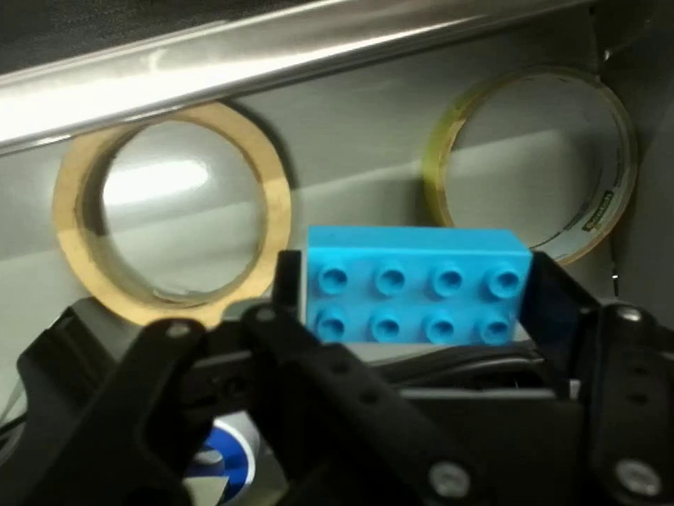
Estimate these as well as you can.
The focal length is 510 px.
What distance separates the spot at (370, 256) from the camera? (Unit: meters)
Approximately 0.150 m.
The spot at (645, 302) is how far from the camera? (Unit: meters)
Approximately 0.259 m.
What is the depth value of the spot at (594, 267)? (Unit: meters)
Approximately 0.285 m.
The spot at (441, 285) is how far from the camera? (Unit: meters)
Approximately 0.155 m.
